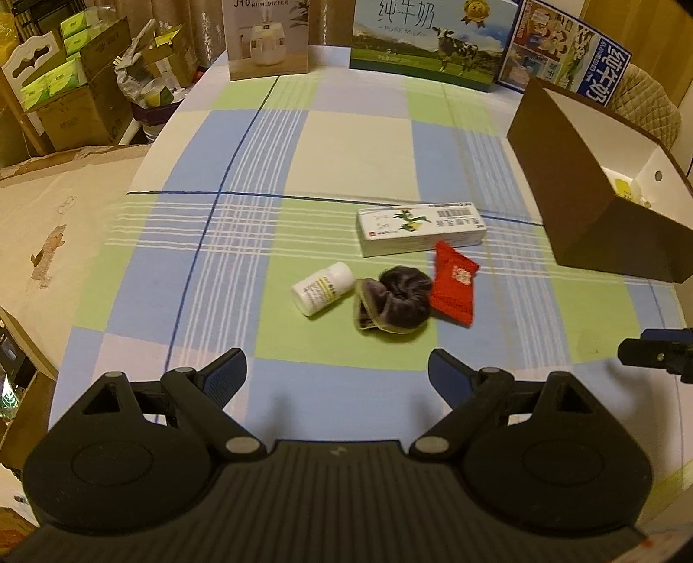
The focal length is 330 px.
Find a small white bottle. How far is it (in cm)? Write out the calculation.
Pixel: (322, 289)
Edges: (297, 304), (351, 271)
Apparent size = sqrt((351 - 297)^2 + (304 - 271)^2) = 63 px
Real size: about 5.0 cm
Depth = focal length * real size / apparent size = 330 * 5.0 / 63 = 26.2 cm
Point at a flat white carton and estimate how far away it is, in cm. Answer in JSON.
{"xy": [420, 230], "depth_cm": 28.6}
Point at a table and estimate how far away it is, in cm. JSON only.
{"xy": [354, 148], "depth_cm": 37.7}
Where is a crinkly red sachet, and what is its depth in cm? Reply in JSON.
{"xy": [454, 283], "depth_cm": 26.0}
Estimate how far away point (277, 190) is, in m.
0.334
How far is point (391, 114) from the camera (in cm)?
42.4
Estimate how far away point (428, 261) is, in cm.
30.0
